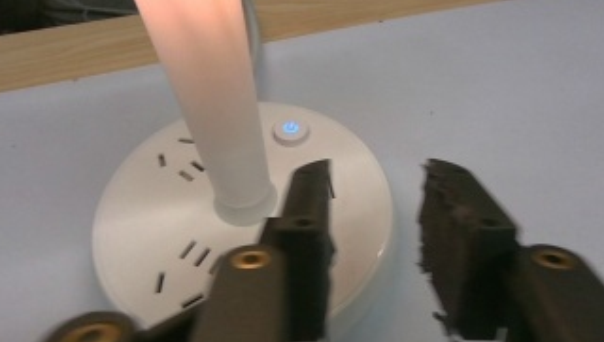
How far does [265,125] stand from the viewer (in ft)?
0.626

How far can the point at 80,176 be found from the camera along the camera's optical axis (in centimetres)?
21.5

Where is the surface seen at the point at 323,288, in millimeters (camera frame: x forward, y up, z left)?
(81, -23, -4)

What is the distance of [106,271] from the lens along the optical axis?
149 mm

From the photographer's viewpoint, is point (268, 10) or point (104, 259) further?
point (268, 10)

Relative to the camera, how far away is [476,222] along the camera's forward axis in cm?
7.5

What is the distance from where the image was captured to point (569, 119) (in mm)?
226

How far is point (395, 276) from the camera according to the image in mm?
173

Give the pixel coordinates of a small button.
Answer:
[289, 129]

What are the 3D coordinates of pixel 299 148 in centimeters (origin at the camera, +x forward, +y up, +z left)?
(18.2, 1.0, 0.1)

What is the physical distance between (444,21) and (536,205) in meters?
0.160

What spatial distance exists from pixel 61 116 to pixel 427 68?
219 millimetres

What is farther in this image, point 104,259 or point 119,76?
point 119,76

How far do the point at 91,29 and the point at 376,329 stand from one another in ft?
1.030

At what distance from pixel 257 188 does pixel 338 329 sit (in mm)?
59

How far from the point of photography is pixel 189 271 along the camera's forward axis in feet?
0.484

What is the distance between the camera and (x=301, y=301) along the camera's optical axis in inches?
3.18

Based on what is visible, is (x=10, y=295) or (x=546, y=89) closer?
(x=10, y=295)

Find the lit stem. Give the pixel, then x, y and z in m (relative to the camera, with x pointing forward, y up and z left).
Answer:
(202, 67), at (0.103, 0.025, 0.024)
